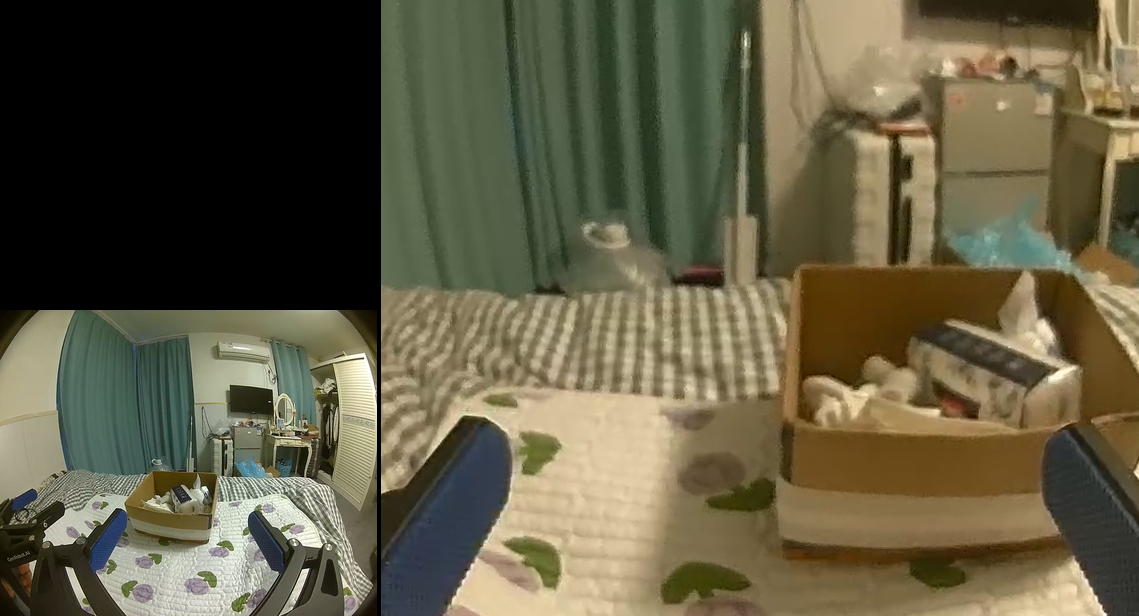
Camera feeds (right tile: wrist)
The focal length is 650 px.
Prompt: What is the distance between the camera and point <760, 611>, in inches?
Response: approximately 13.9 in

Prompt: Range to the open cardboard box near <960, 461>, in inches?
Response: approximately 12.6 in

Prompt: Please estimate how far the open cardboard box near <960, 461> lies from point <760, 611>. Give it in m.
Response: approximately 0.146 m

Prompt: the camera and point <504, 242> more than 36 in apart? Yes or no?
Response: yes

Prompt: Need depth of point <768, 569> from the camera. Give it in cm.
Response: approximately 37.8 cm

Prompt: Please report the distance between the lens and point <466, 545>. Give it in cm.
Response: approximately 9.3 cm

